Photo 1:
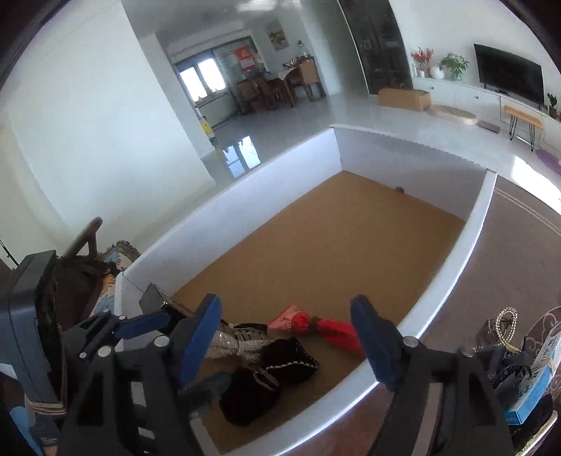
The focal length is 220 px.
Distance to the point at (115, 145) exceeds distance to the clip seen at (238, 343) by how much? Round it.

About 104cm further away.

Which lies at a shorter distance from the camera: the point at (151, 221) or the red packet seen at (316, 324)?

the red packet seen at (316, 324)

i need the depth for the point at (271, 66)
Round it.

390cm or so.

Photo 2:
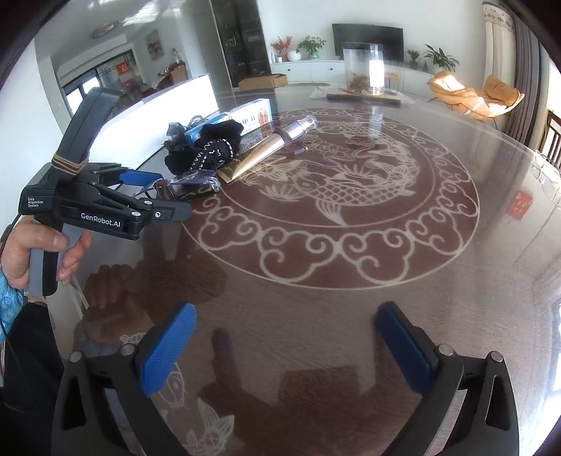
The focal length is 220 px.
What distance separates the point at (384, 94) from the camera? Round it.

35cm from the camera.

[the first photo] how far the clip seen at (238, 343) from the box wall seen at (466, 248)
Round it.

Somewhere around 23cm.

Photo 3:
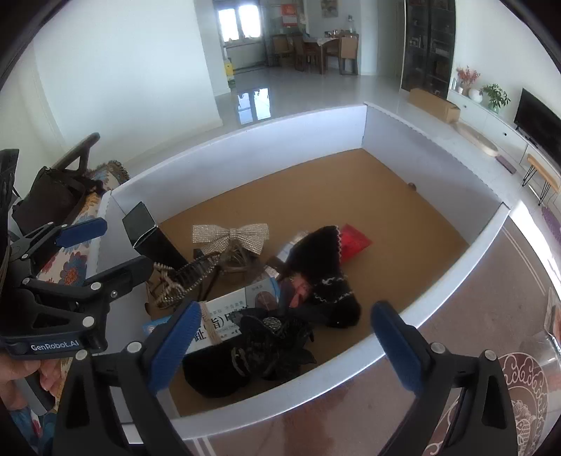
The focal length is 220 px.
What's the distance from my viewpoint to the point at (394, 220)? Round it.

It's 29cm away.

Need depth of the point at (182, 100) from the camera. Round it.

Roughly 139cm from the viewpoint.

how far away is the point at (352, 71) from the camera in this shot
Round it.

Close to 303cm.

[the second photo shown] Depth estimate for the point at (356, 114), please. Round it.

The depth is 30cm.

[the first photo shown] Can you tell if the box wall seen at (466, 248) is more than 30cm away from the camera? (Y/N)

N

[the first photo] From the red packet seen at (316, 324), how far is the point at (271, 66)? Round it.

Looks like 563cm.

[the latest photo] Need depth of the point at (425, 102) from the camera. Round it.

Depth: 180cm.

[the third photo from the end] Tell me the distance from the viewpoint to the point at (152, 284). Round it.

Its depth is about 22cm.

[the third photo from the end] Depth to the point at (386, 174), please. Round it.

About 33cm.

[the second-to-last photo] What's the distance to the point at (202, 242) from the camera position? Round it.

I'd say 17cm.

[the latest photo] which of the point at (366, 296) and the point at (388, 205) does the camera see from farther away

It's the point at (388, 205).

